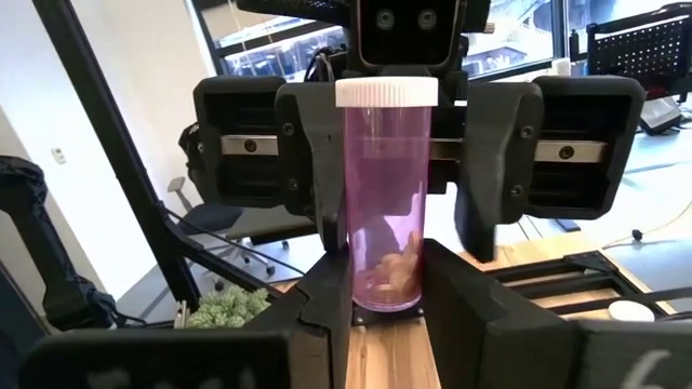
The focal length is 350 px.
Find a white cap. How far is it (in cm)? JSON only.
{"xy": [366, 92], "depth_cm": 8.3}
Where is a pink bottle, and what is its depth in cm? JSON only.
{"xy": [385, 103], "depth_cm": 8.2}
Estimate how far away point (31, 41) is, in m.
2.124
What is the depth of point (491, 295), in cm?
6.9
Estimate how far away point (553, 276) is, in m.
0.626
